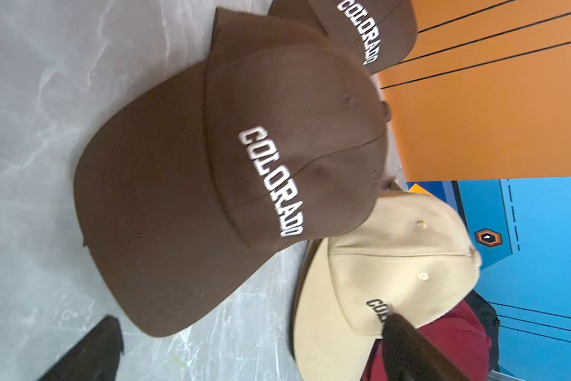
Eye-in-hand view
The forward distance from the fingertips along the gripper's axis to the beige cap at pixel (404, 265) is 15.4 cm.
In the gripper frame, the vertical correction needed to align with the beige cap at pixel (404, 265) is 12.8 cm down.
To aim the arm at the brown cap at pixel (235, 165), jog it 1.2 cm to the left and 0.5 cm up.
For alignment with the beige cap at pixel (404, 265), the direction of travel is right.
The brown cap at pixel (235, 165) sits 17.8 cm from the camera.
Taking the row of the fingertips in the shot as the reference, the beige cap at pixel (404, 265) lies above it.
